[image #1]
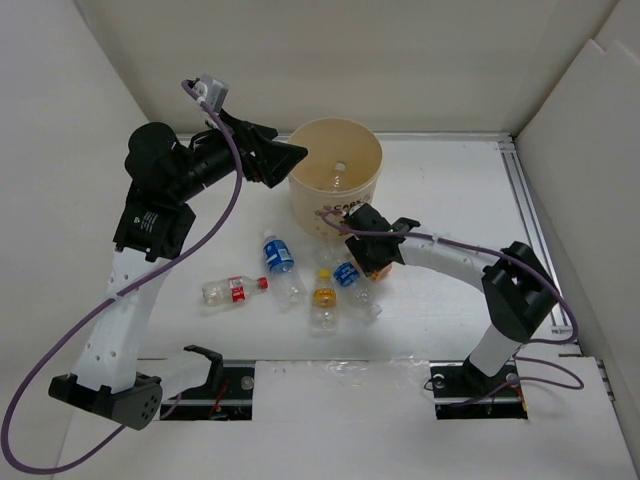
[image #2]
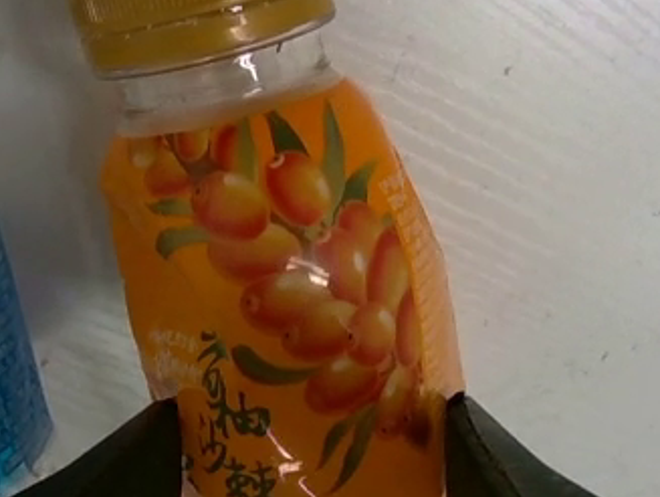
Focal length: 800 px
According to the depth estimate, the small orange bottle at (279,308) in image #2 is 12 centimetres from the camera.
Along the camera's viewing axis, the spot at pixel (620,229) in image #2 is 19 centimetres out.
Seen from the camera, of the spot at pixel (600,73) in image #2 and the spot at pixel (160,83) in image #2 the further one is the spot at pixel (600,73) in image #2.
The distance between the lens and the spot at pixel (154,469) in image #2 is 12 centimetres.
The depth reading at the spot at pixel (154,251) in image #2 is 12 centimetres.
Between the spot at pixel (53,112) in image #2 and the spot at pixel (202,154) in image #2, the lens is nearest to the spot at pixel (202,154) in image #2.
